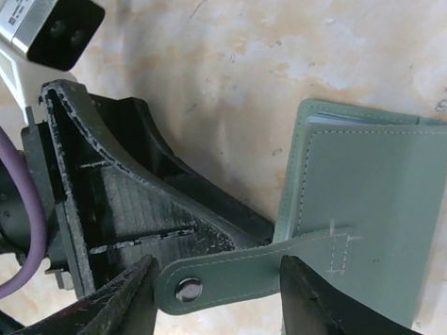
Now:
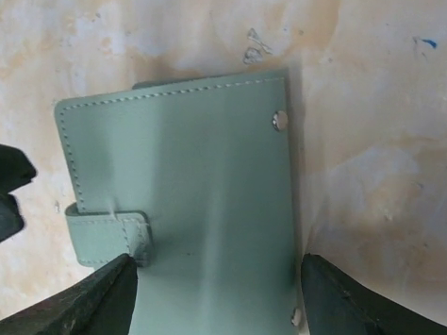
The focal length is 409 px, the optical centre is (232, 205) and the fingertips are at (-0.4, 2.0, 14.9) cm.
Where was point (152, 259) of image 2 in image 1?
[348, 267]
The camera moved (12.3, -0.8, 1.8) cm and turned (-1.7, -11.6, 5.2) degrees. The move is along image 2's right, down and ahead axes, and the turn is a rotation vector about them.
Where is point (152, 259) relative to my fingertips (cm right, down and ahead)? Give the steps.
Same point in image 1: (348, 267)
Lens distortion: small
Without the rotation = (348, 267) rotated by (1.7, 11.6, -5.2) degrees = (449, 244)
Disparity in x = 449 − 152 = 297 px
Pixels from centre = 449 − 232 = 217 px
Depth = (focal length × move right − pixels from centre × move ahead) ÷ disparity = (409 × 12.3 − 217 × 1.8) ÷ 297 = (5030.7 − 390.6) ÷ 297 = 4640.1 ÷ 297 = 15.6 cm
Right of the camera = (x − centre x) × depth ÷ focal length = (152 − 232) × 15.6 ÷ 409 = -3.1 cm
Down from the camera = (y − centre y) × depth ÷ focal length = (259 − 205) × 15.6 ÷ 409 = 2.1 cm
From the fingertips = (right, down, depth) − fingertips = (-3.1, 2.1, 15.6) − (-0.4, 2.0, 14.9) = (-2.7, 0.1, 0.7) cm
Between the fingers? maybe
